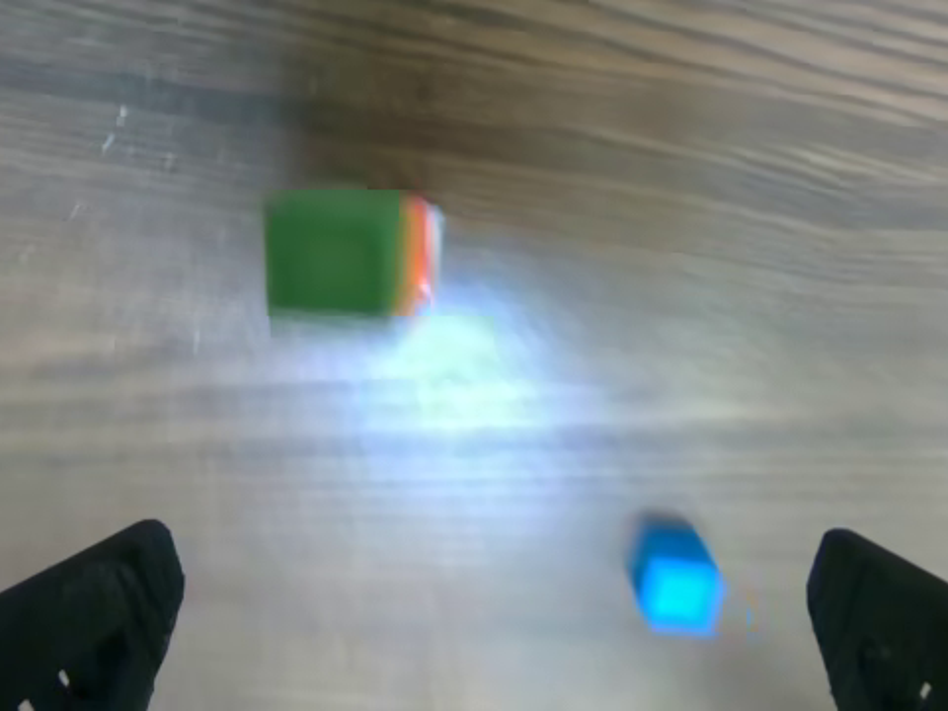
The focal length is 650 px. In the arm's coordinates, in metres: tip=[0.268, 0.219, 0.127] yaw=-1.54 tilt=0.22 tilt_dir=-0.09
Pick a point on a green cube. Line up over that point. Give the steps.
Green cube: at (332, 251)
Spot straight below the gripper: (486, 333)
Offset right in the image ≈ -0.034 m
Offset up in the image ≈ 0.041 m
Image right, in the arm's axes = (cos(yaw), sin(yaw)) = (cos(-1.54), sin(-1.54)) = (0.031, -1.000)
Image up, in the arm's axes = (-sin(yaw), cos(yaw)) = (1.000, 0.031)
Move = offset right × image right + offset up × image up = -0.034 × (0.031, -1.000) + 0.041 × (1.000, 0.031) = (0.040, 0.035) m
Goal = tip + move = (0.268, 0.219) + (0.040, 0.035) = (0.308, 0.254) m
Distance to move = √(0.040² + 0.035²) = 0.053 m
Lined up already (within 0.02 m)? 0.053 ≥ 0.02, so no
